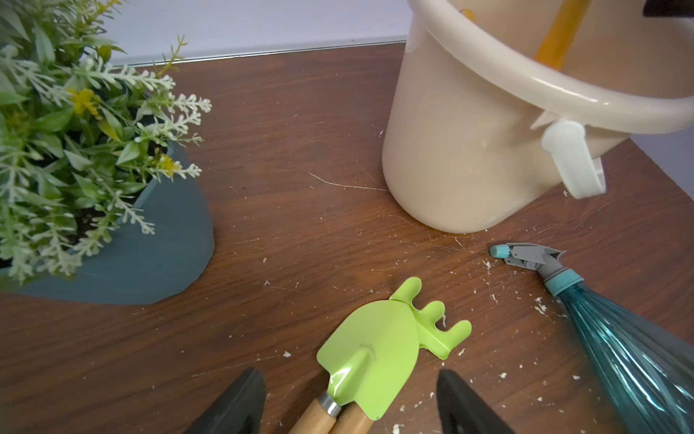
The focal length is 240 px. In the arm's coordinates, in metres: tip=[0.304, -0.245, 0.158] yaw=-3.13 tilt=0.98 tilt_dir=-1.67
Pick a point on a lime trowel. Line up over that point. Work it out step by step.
Lime trowel: pixel (367, 356)
Going straight down, the gripper lands at: (322, 374)
Error right in the picture: about 0.038 m
Error up in the picture: about 0.014 m
Picture right, in the arm's axes = (cos(yaw), sin(yaw)) = (cos(-3.13), sin(-3.13)) = (-1.000, -0.012)
Picture up, in the arm's axes = (-sin(yaw), cos(yaw)) = (0.012, -1.000)
Move = error right * picture right + error up * picture up = 0.038 * (-1.000, -0.012) + 0.014 * (0.012, -1.000) = (-0.038, -0.014) m
Target = tip + move = (0.304, -0.245) + (-0.038, -0.014) = (0.266, -0.259) m
Length of the move = sqrt((-0.038)^2 + (-0.014)^2) = 0.040 m
Lined up before moving (within 0.02 m)? 0.040 >= 0.02, so no
